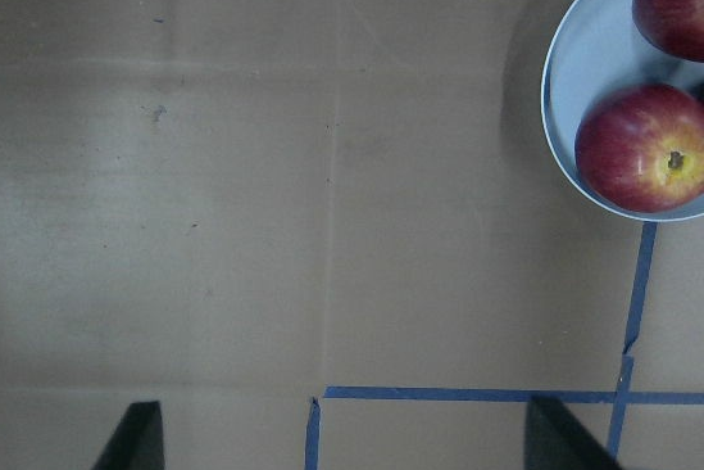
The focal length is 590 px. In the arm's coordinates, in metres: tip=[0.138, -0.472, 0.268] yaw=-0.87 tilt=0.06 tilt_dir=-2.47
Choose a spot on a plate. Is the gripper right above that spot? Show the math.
Plate: at (569, 81)
Where the gripper would land: (314, 222)
Gap right in the picture ≈ 0.174 m
Gap up in the picture ≈ 0.096 m
Picture right, in the arm's axes = (cos(yaw), sin(yaw)) = (cos(-0.87), sin(-0.87)) = (0.645, -0.764)
Picture up, in the arm's axes = (-sin(yaw), cos(yaw)) = (0.764, 0.645)
Move = gap right × picture right + gap up × picture up = 0.174 × (0.645, -0.764) + 0.096 × (0.764, 0.645) = (0.186, -0.071) m
Target = tip + move = (0.138, -0.472) + (0.186, -0.071) = (0.324, -0.543) m
Length of the move = √(0.186² + (-0.071)²) = 0.199 m
Lined up (within 0.02 m)? 0.199 ≥ 0.02, so no
